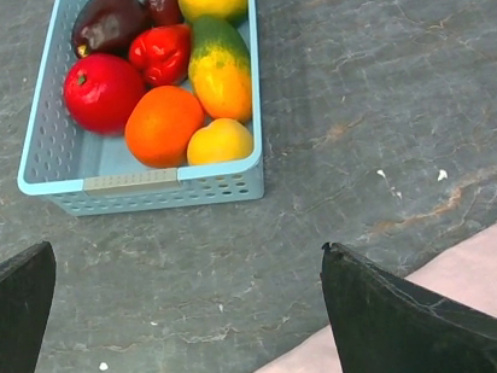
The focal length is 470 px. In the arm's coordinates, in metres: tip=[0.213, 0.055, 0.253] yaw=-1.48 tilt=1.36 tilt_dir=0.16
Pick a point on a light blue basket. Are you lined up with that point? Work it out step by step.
Light blue basket: pixel (138, 185)
Where the gripper would land, going straight down: (279, 353)
Error right in the picture ~ -0.091 m
Error up in the picture ~ 0.120 m
Picture right, in the arm's axes = (cos(yaw), sin(yaw)) = (cos(-1.48), sin(-1.48)) = (0.091, -0.996)
Picture up, in the arm's axes = (-sin(yaw), cos(yaw)) = (0.996, 0.091)
Move = error right * picture right + error up * picture up = -0.091 * (0.091, -0.996) + 0.120 * (0.996, 0.091) = (0.111, 0.102) m
Target = tip + move = (0.213, 0.055) + (0.111, 0.102) = (0.324, 0.157) m
Distance to move = sqrt(0.111**2 + 0.102**2) = 0.151 m
Lined up (within 0.02 m)? 0.151 >= 0.02, so no
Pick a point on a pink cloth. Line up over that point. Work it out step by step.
Pink cloth: pixel (484, 269)
Where the gripper would land, going straight down: (279, 353)
Error right in the picture ~ 0.149 m
Error up in the picture ~ 0.049 m
Picture right, in the arm's axes = (cos(yaw), sin(yaw)) = (cos(-1.48), sin(-1.48)) = (0.091, -0.996)
Picture up, in the arm's axes = (-sin(yaw), cos(yaw)) = (0.996, 0.091)
Move = error right * picture right + error up * picture up = 0.149 * (0.091, -0.996) + 0.049 * (0.996, 0.091) = (0.062, -0.144) m
Target = tip + move = (0.213, 0.055) + (0.062, -0.144) = (0.275, -0.089) m
Distance to move = sqrt(0.062**2 + (-0.144)**2) = 0.157 m
Already lined up (within 0.02 m)? 0.157 >= 0.02, so no
